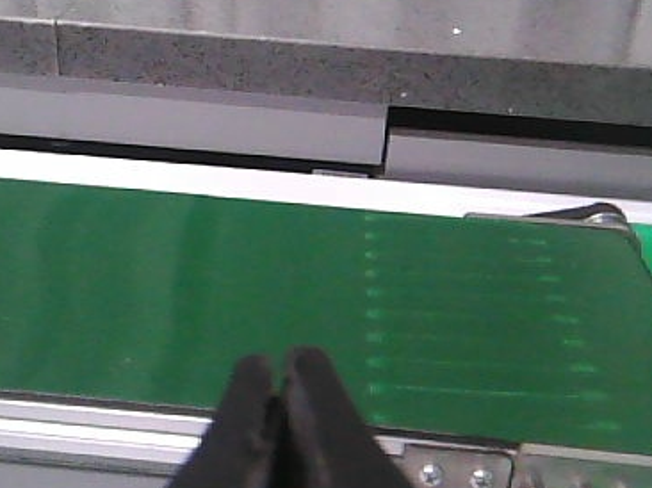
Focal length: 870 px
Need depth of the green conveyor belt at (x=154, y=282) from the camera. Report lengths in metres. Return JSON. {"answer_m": 0.345}
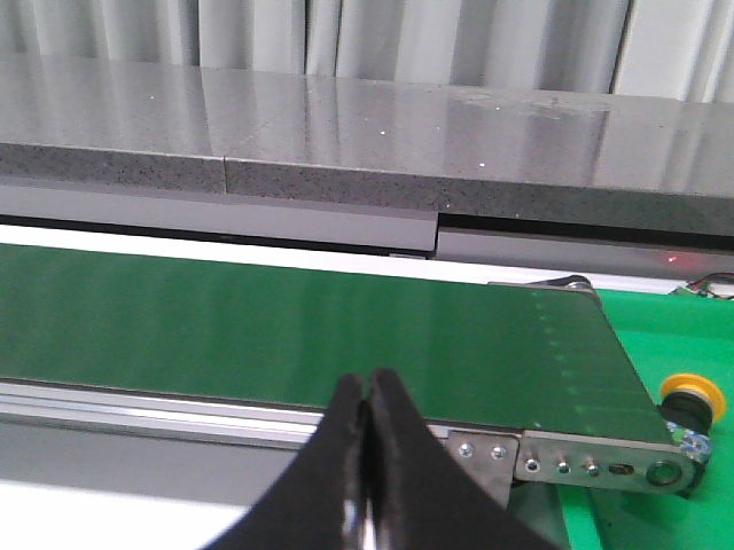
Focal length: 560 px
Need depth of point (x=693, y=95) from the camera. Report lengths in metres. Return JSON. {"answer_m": 1.064}
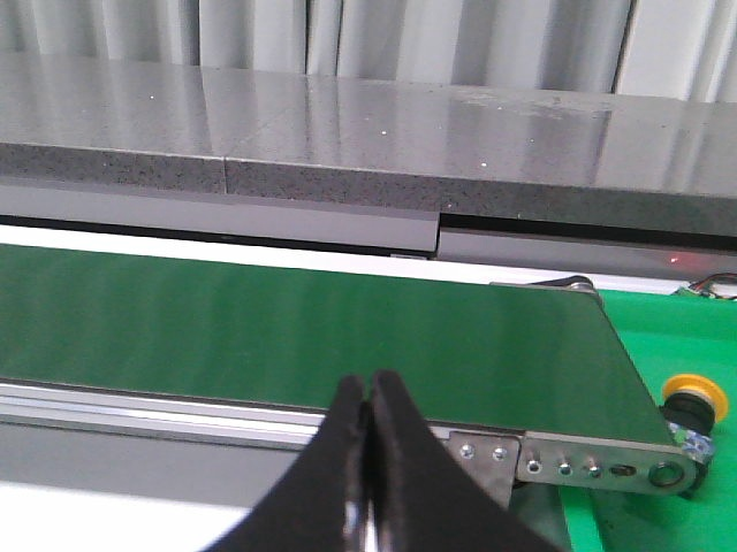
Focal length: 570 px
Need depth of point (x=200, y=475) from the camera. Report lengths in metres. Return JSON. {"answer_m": 0.332}
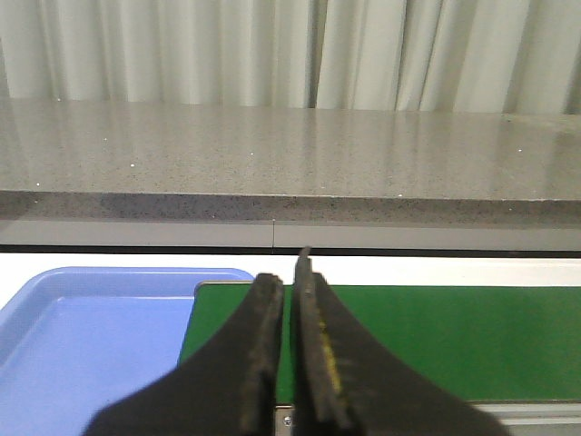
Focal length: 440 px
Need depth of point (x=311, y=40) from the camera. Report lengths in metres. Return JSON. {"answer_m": 1.122}
